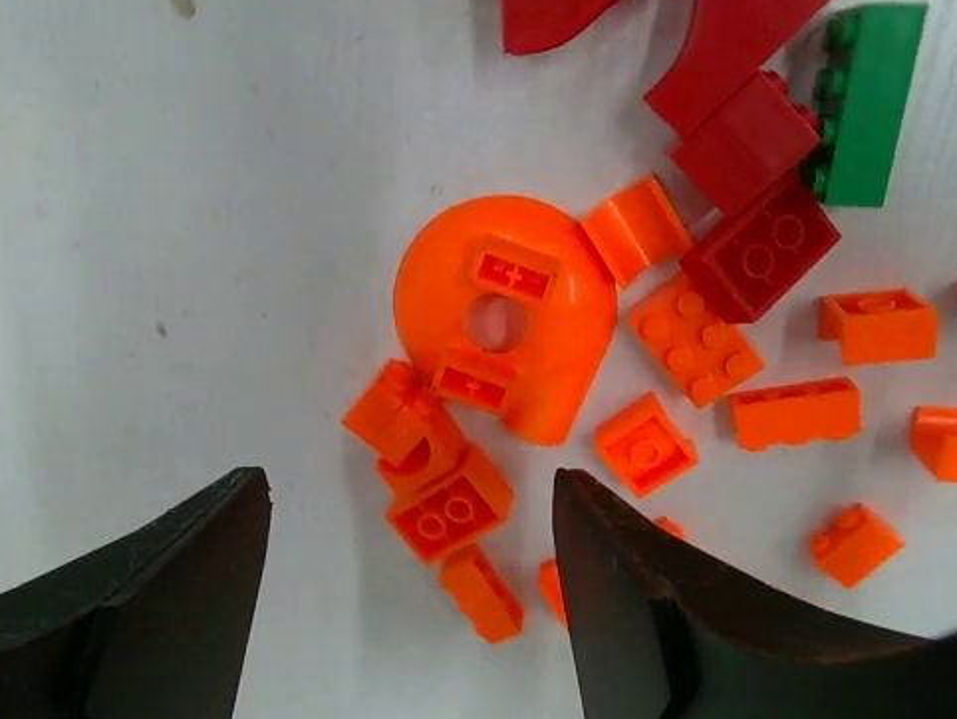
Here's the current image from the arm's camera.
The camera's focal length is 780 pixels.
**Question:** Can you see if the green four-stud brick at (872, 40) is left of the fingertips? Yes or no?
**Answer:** no

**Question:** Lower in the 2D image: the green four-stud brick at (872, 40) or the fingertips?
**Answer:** The fingertips are lower in the 2D image.

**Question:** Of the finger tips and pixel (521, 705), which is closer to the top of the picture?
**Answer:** The finger tips are nearer the top of the picture than pixel (521, 705).

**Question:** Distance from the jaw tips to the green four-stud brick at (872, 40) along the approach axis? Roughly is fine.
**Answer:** Still 4 cm.

